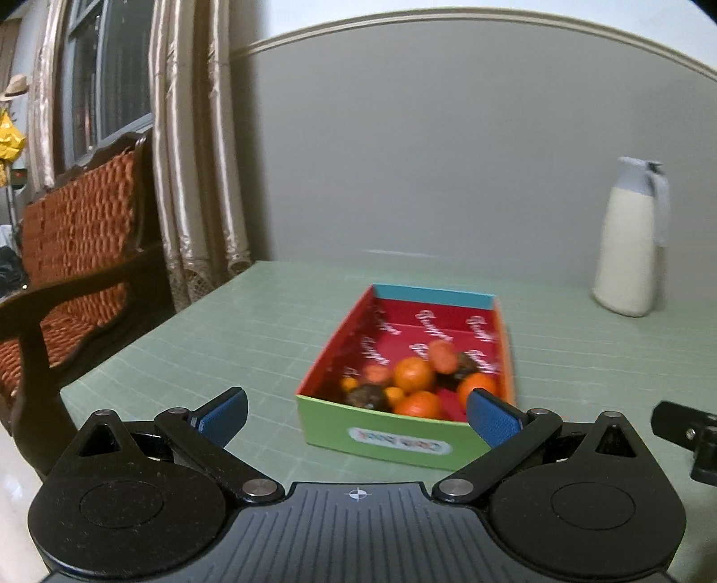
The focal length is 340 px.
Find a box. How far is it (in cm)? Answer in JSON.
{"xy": [394, 322], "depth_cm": 45.8}
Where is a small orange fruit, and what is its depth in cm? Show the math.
Position in the image: (414, 375)
Opposite edges: (394, 378), (434, 371)
Span in pixels = √((434 − 394)² + (378 − 371)²) = 41 px
Physical span ≈ 3.9 cm
Depth = focal length × physical span / span in pixels = 340 × 3.9 / 41 = 32.3 cm
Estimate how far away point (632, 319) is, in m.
0.43
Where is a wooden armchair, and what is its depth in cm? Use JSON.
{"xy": [98, 290], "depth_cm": 58.7}
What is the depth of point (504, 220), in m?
0.58
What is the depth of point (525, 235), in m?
0.58
